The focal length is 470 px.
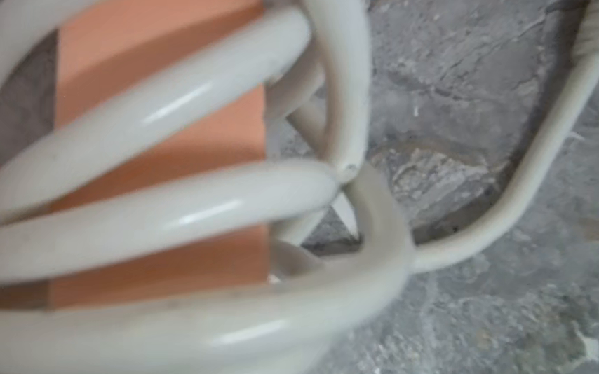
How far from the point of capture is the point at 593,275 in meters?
0.184

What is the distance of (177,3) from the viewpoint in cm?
6.7

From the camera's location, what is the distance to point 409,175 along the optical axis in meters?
0.159

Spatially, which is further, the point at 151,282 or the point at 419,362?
the point at 419,362

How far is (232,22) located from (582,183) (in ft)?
0.499

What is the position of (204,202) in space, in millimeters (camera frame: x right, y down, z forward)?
(-12, 2, 59)

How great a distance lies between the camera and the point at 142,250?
2.23 inches

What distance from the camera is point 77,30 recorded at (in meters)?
0.063

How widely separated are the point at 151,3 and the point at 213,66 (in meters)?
0.015

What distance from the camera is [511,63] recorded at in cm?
18.0

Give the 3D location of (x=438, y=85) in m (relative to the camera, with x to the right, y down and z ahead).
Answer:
(0.040, -0.030, 0.167)

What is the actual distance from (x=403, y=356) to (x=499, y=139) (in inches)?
2.80

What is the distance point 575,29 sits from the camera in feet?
0.628

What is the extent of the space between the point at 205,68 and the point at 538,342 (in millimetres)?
150

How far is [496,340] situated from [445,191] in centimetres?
4.4

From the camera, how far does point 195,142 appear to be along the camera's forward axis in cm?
6.6

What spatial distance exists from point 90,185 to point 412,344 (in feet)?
0.389

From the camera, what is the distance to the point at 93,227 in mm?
55

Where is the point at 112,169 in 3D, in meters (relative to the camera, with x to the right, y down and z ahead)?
(-0.025, -0.002, 0.059)
